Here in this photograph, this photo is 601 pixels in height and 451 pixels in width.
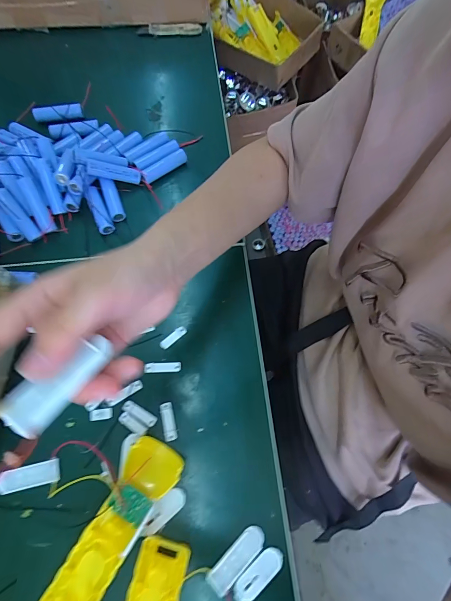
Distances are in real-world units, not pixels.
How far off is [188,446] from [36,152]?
14.78 inches

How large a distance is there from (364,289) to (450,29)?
7.46 inches

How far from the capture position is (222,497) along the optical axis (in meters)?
0.320

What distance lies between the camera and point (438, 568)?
903 mm

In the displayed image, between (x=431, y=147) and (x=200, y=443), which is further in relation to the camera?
(x=200, y=443)

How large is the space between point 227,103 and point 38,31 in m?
0.441

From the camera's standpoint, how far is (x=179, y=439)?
1.096 feet

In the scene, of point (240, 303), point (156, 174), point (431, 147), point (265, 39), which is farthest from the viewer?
point (265, 39)

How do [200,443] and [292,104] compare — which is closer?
[200,443]

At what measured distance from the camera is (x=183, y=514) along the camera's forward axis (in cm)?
30.9

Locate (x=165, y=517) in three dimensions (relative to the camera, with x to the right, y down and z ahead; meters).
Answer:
(-0.057, 0.206, 0.308)

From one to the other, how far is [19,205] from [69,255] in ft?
0.265

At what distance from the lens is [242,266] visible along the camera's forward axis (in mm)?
385

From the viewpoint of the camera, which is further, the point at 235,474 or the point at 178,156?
the point at 178,156

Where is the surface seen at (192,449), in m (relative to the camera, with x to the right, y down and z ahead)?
(-0.034, 0.153, 0.333)

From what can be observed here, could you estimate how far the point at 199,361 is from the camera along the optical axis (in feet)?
1.206

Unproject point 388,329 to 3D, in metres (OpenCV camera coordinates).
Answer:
(0.136, 0.024, 0.272)

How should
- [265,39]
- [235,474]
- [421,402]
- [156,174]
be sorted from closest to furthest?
[421,402] → [235,474] → [156,174] → [265,39]

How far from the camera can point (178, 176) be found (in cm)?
44.0

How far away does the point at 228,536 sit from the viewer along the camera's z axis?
0.305 m

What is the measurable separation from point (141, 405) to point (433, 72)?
353mm

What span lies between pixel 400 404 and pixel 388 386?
0.019 metres

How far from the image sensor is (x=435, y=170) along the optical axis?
21.1 cm
